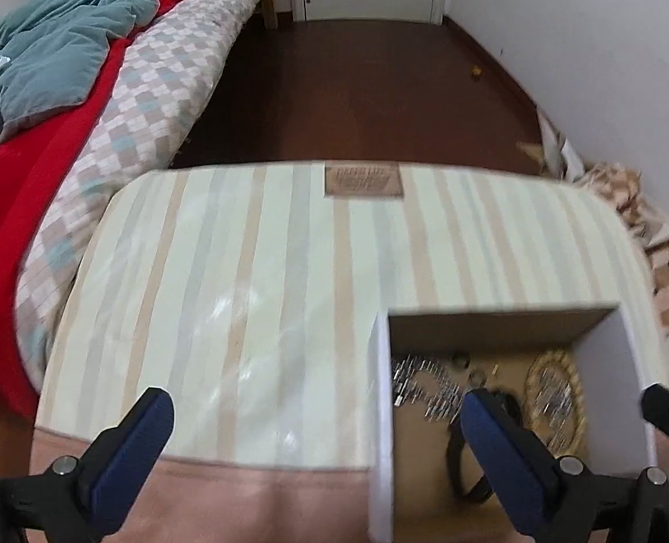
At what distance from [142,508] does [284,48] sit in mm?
1892

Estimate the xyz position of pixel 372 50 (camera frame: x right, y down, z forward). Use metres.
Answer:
(0.202, -1.111, 1.517)

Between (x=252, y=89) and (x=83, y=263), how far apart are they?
1.25 m

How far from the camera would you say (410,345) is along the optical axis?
0.741 feet

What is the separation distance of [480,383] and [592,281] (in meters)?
0.17

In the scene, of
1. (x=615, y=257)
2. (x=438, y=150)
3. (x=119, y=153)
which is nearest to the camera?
(x=615, y=257)

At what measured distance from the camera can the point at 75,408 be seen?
215 mm

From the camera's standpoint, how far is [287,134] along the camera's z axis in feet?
3.65

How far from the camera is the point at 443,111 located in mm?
1211

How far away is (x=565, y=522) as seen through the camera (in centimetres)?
4.7

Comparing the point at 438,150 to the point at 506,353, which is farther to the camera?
the point at 438,150

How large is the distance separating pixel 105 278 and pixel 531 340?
0.37m

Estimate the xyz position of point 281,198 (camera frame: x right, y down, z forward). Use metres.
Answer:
(-0.050, -0.070, 0.328)

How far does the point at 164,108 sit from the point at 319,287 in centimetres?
38.2

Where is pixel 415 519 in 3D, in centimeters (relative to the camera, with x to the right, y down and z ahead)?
(5.5, 16.0, 18.4)

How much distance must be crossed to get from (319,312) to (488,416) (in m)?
0.18

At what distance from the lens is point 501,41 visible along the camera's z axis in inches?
50.59

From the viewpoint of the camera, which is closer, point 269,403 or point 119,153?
point 269,403

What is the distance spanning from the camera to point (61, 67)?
367mm

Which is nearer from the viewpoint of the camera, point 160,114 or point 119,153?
point 119,153

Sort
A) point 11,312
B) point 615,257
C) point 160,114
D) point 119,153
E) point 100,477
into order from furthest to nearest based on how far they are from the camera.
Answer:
point 160,114 → point 119,153 → point 615,257 → point 11,312 → point 100,477

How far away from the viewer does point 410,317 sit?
0.19m

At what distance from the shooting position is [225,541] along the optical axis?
174 mm
